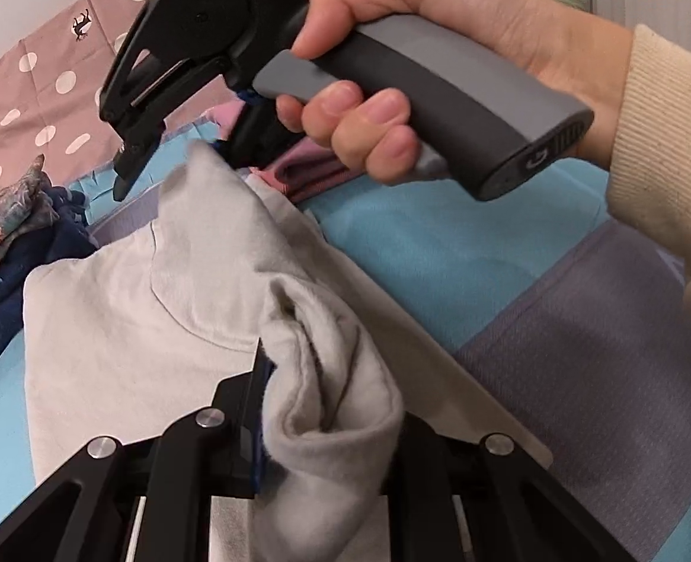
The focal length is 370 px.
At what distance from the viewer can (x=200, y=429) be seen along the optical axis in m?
0.07

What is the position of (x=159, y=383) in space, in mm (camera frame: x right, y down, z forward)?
(-90, 53, 159)

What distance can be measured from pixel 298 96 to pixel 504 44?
7.1cm

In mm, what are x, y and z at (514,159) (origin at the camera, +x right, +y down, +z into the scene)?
(41, -28, 77)

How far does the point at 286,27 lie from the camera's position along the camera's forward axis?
0.12 metres

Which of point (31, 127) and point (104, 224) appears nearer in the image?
point (104, 224)

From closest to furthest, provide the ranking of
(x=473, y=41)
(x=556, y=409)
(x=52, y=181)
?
(x=473, y=41)
(x=556, y=409)
(x=52, y=181)

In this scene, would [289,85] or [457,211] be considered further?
[457,211]

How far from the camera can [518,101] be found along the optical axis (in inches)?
3.00

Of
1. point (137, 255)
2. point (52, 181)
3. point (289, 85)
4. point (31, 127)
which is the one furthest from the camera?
point (31, 127)

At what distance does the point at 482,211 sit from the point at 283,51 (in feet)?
0.56

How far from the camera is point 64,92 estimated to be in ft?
2.19

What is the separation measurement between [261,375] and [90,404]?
143mm

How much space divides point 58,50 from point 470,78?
1164 millimetres

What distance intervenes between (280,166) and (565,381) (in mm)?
230

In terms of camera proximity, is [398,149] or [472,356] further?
[472,356]

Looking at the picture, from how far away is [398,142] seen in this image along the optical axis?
9.5cm

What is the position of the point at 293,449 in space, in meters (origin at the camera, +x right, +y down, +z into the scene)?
(-0.010, 0.036, 0.072)

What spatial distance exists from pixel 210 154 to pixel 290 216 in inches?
2.64

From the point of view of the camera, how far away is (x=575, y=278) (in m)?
0.19

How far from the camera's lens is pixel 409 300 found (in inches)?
7.96

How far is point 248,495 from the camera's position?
6.6 centimetres

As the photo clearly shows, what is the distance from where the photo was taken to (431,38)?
9.0cm
